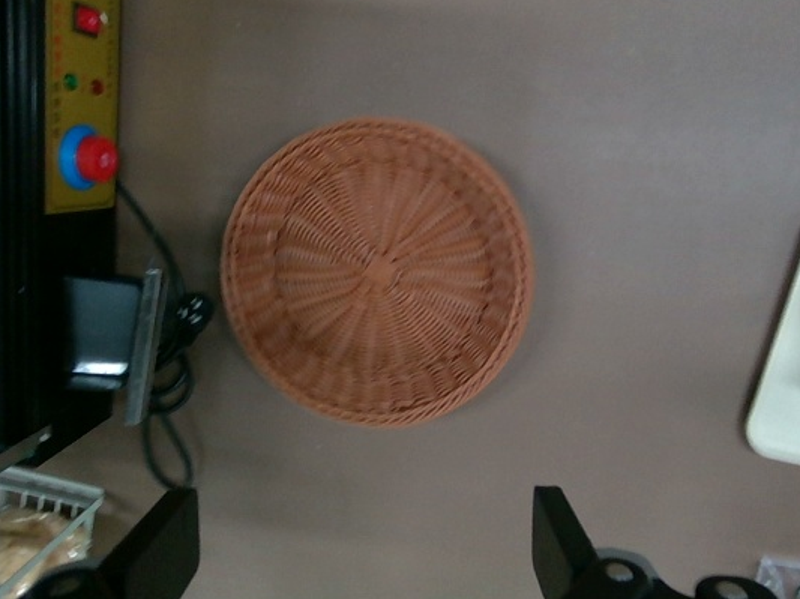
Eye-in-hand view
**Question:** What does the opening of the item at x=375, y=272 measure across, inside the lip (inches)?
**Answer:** around 10.7 inches

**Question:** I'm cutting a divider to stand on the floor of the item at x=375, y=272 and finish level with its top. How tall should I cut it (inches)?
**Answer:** around 1.6 inches

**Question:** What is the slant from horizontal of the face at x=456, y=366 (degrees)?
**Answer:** around 43 deg

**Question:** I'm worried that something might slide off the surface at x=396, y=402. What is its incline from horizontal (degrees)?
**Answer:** around 49 deg

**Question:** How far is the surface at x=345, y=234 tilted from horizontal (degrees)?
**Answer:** around 2 deg

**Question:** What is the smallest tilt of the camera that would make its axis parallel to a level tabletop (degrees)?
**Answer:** around 75 deg

